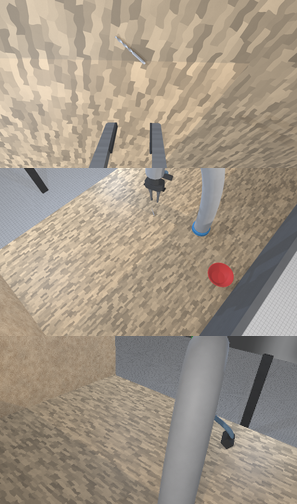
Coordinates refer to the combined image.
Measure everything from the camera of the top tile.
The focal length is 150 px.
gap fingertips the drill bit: 3.9 inches
